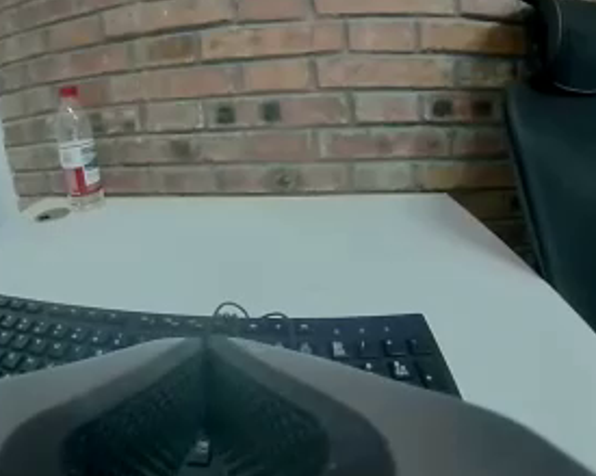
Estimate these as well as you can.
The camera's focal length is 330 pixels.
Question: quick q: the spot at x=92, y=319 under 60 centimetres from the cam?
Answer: yes

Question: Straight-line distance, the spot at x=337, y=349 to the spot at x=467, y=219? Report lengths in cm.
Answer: It's about 35.6 centimetres.

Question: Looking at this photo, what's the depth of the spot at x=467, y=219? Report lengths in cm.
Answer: 49.4 centimetres or so.

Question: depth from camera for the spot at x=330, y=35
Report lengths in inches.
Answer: Maybe 18.4 inches.

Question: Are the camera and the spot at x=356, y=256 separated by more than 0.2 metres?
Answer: yes

